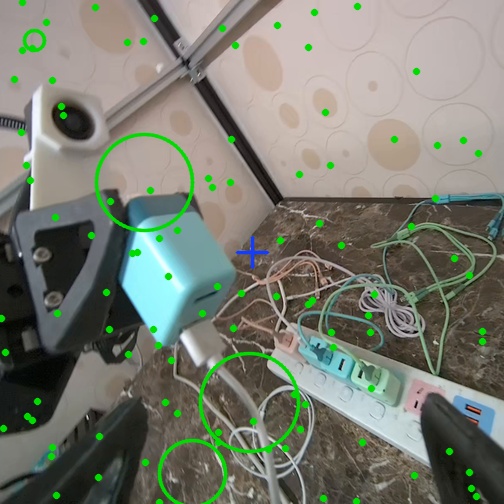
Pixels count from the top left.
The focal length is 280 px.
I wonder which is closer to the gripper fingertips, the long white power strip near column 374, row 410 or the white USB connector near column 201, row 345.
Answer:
The white USB connector
